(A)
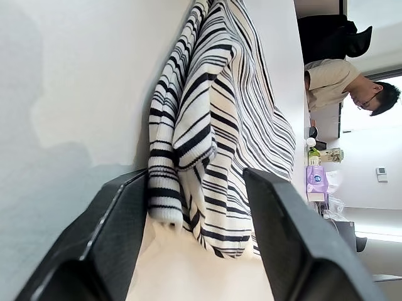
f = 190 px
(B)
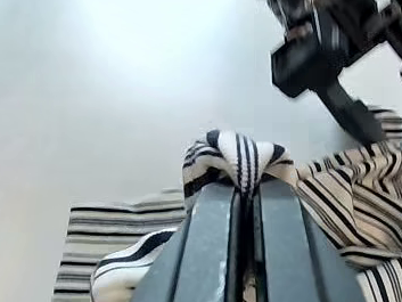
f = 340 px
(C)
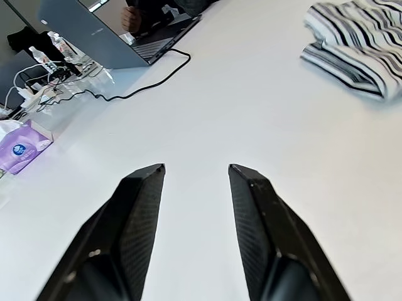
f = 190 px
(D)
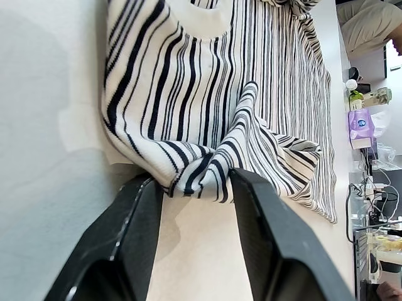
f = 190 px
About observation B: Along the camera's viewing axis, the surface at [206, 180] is 9.6 cm out.
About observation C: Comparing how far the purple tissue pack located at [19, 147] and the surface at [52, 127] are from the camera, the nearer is the purple tissue pack located at [19, 147].
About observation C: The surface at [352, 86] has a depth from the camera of 18.5 cm.
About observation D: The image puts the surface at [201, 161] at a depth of 9.6 cm.
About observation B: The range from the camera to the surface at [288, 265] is 6.1 cm.
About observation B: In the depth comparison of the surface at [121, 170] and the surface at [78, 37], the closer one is the surface at [121, 170].
